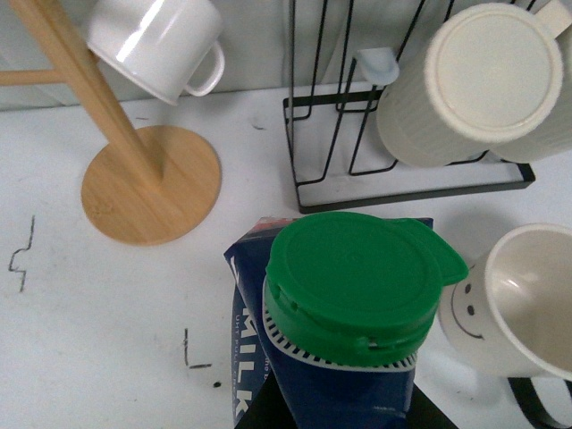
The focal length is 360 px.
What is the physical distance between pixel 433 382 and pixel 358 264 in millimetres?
251

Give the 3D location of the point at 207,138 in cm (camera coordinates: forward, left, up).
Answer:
(35.9, 7.9, 8.2)

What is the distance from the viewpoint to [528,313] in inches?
11.08

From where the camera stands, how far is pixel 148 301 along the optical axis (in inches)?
11.46

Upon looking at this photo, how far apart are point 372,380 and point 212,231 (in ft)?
0.884

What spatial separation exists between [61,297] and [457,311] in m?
0.310

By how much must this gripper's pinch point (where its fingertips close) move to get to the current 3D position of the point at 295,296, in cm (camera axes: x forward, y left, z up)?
(-4.1, 0.7, 0.8)

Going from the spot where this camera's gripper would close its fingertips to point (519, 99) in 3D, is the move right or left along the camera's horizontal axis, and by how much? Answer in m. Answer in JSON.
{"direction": "right", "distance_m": 0.115}

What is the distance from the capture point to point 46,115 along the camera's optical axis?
37.2cm

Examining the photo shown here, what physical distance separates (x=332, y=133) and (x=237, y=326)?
273mm

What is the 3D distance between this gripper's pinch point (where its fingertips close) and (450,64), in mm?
156

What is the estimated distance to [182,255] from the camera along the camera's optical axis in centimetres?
30.8

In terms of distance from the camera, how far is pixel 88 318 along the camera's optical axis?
28.6 cm

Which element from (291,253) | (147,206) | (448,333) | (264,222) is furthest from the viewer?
(147,206)

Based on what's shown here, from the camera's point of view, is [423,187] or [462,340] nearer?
[462,340]

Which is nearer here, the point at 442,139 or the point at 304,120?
the point at 442,139

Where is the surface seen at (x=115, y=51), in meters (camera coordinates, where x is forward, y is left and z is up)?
(0.206, 0.099, 0.098)

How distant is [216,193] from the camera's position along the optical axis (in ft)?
1.065

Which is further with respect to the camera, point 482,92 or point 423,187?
point 423,187

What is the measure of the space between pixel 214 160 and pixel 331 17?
0.156 meters

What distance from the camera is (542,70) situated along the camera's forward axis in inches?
7.37

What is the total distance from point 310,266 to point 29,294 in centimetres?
32.1

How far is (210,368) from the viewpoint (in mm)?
269

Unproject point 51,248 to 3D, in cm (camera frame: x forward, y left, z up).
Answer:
(31.1, 20.6, -2.4)

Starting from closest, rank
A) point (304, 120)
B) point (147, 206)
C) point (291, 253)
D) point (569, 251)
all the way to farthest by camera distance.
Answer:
point (291, 253), point (569, 251), point (147, 206), point (304, 120)

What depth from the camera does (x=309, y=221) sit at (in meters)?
0.072

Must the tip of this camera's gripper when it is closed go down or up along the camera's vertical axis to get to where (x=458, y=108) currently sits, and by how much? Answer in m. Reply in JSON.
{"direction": "up", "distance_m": 0.081}
